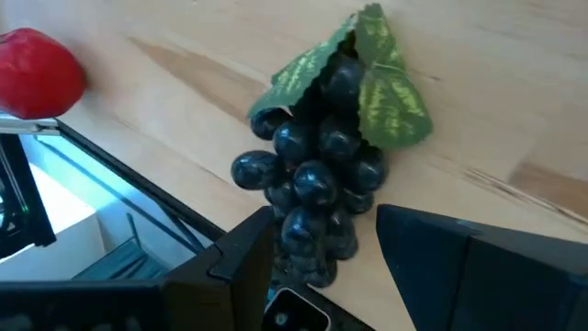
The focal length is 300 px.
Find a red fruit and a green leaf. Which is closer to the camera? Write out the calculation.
Red fruit: pixel (41, 73), depth ≈ 20.9 cm
Green leaf: pixel (395, 119), depth ≈ 11.7 cm
Compare the depths: 11.7 < 20.9
Answer: green leaf
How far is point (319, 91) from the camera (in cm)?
11.8
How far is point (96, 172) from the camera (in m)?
0.310
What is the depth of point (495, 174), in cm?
12.7
